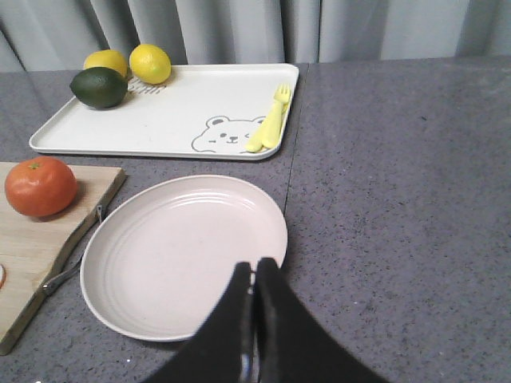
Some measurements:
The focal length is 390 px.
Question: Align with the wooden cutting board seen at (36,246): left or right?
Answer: Left.

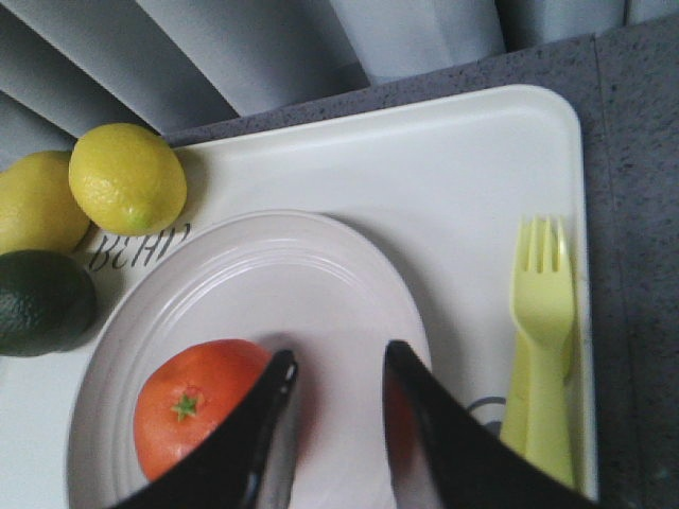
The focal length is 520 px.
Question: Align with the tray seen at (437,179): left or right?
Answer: Right.

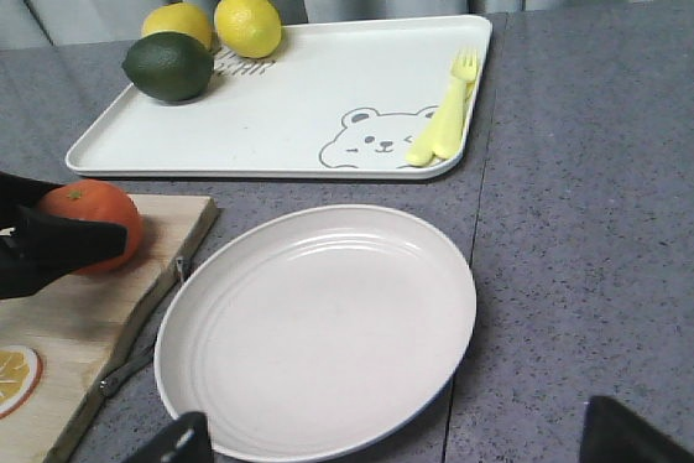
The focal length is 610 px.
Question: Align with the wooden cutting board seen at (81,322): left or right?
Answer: Left.

